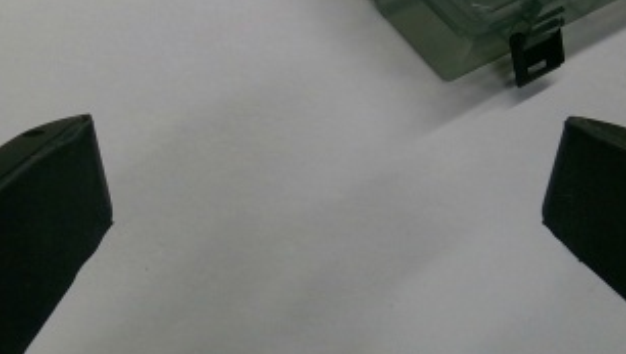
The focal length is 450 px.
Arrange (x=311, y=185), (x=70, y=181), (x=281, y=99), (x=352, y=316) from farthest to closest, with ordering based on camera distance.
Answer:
(x=281, y=99) > (x=311, y=185) > (x=352, y=316) > (x=70, y=181)

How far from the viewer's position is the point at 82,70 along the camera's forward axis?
0.693 ft

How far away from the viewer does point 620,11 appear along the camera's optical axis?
24.3 centimetres

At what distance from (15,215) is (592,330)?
18.5 cm

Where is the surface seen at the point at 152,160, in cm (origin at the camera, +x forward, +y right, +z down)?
(19.0, -7.0, -0.7)

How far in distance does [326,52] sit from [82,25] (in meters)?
0.127

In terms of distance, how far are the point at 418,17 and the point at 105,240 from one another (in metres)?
0.170

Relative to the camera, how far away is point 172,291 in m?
0.164

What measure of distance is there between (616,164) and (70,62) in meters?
0.226

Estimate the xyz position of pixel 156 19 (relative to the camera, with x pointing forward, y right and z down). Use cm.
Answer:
(22.9, -8.2, -8.3)

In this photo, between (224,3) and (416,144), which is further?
(224,3)

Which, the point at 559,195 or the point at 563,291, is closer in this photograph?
the point at 559,195

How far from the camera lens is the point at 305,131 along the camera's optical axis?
20.0 centimetres

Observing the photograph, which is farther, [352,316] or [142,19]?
[142,19]

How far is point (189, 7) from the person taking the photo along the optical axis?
23.4 cm

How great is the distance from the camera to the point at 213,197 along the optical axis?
0.601ft

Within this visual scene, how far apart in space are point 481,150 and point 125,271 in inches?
6.18

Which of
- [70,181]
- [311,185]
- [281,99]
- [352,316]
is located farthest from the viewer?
[281,99]

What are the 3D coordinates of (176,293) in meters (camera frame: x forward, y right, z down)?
(0.164, -0.051, 0.043)

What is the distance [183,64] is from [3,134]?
0.282ft

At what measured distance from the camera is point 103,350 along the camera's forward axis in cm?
15.4

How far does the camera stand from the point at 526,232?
0.182 m

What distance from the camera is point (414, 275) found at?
172 millimetres
